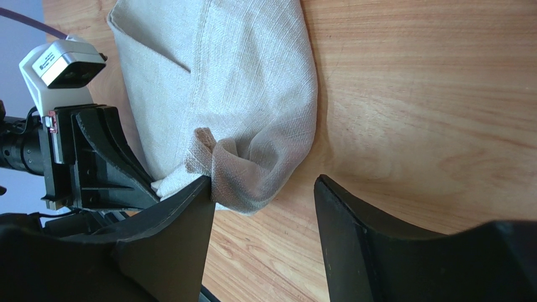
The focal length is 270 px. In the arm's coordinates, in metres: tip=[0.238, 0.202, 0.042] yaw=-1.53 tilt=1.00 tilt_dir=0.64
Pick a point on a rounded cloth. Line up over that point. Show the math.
Rounded cloth: pixel (252, 82)
Spot straight below the gripper: (268, 180)
Error right in the image: about -0.032 m
Error up in the image: about 0.058 m
Image right, in the arm's axes = (cos(yaw), sin(yaw)) = (cos(-1.53), sin(-1.53)) = (0.041, -0.999)
Image up, in the arm's axes = (-sin(yaw), cos(yaw)) = (0.999, 0.041)
Move = error right * image right + error up * image up = -0.032 * (0.041, -0.999) + 0.058 * (0.999, 0.041) = (0.057, 0.034) m
Target = tip + move = (0.238, 0.202) + (0.057, 0.034) = (0.295, 0.236) m
Length of the move = sqrt(0.057^2 + 0.034^2) = 0.066 m
Lined up already (within 0.02 m)? 0.066 >= 0.02, so no
